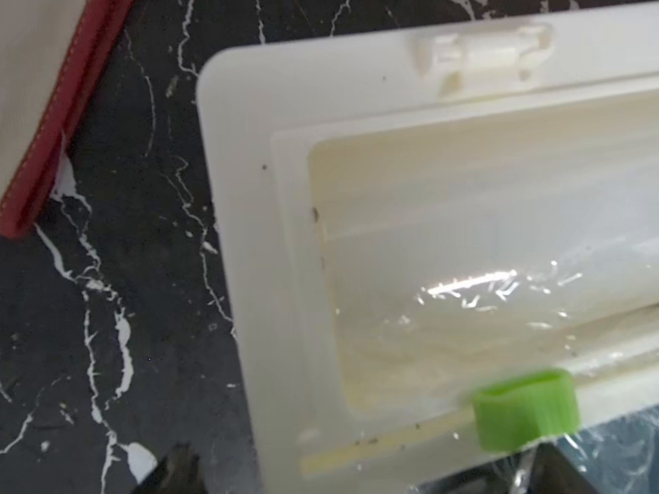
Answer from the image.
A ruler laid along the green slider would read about 2.3 centimetres.
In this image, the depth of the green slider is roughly 9.9 centimetres.
